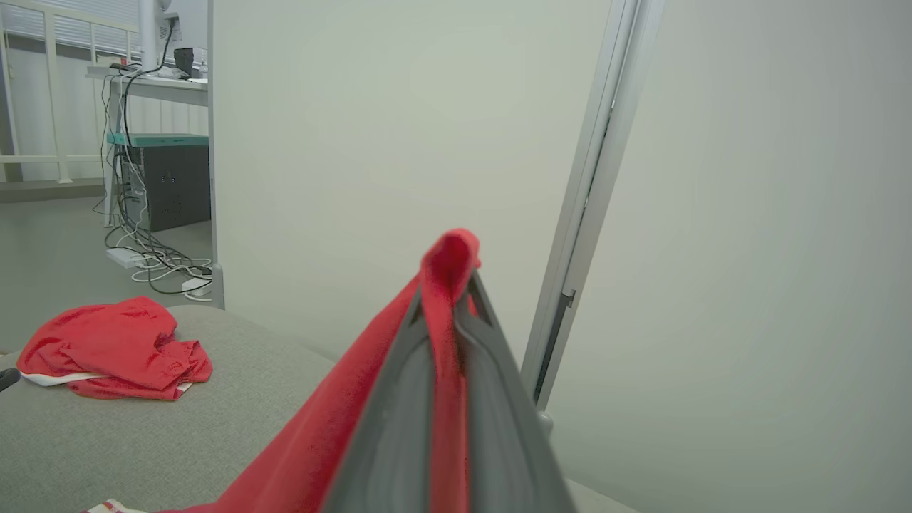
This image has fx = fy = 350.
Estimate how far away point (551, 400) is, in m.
0.656
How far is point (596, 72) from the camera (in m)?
0.515
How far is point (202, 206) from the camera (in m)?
2.044
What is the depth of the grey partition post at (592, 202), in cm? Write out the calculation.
Actual size ≈ 6.6 cm
Opposite edges: (566, 196), (607, 206)
Size in pixels = sqrt((607 - 566)^2 + (206 - 196)^2) = 42 px
Distance = focal length * actual size / size in pixels = 350 * 6.6 / 42 = 55.0 cm
